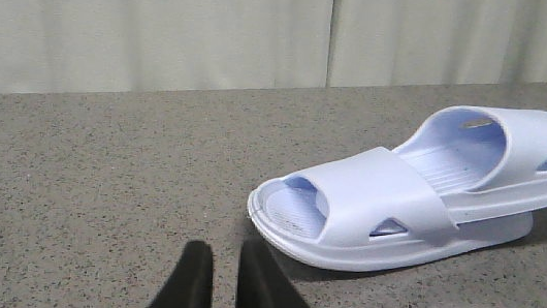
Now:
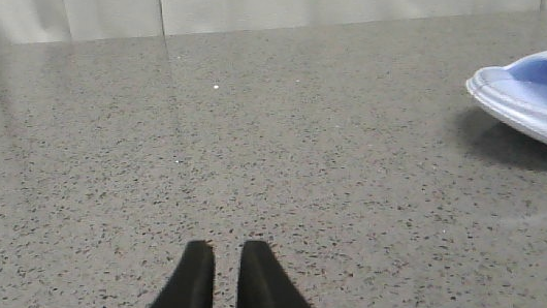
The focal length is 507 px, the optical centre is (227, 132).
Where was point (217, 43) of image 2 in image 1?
[35, 111]
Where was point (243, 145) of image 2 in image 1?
[50, 258]
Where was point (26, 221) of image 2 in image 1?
out of view
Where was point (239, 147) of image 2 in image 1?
[46, 261]
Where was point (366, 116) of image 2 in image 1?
[171, 216]
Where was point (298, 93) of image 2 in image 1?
[112, 185]
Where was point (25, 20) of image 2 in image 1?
out of view
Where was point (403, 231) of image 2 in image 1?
out of view
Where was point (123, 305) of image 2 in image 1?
out of view
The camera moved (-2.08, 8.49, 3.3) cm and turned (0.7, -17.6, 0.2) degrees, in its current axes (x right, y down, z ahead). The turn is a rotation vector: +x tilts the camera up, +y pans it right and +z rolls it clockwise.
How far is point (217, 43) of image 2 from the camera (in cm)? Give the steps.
Match in image 1: (35, 111)
Lens distortion: small
Corrected for the turn = (35, 111) rotated by (-0.7, 17.6, -0.2) degrees = (199, 119)
Parallax in y = 119 - 43 = 76 px
Pixels from centre = 119 - 132 = -13 px
Depth = (focal length * move down - pixels from centre * move ahead) / parallax = (507 * 8.49 - (-13) * 3.3) / 76 = (4304.43 - (-42.9)) / 76 = 4347.33 / 76 = 57.2 cm
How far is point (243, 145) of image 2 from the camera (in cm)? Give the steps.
Match in image 1: (50, 258)
Lens distortion: small
Corrected for the turn = (50, 258) rotated by (-0.7, 17.6, -0.2) degrees = (213, 258)
Parallax in y = 258 - 145 = 113 px
Pixels from centre = 258 - 132 = 126 px
Depth = (focal length * move down - pixels from centre * move ahead) / parallax = (507 * 8.49 - 126 * 3.3) / 113 = (4304.43 - 415.8) / 113 = 3888.63 / 113 = 34.4 cm
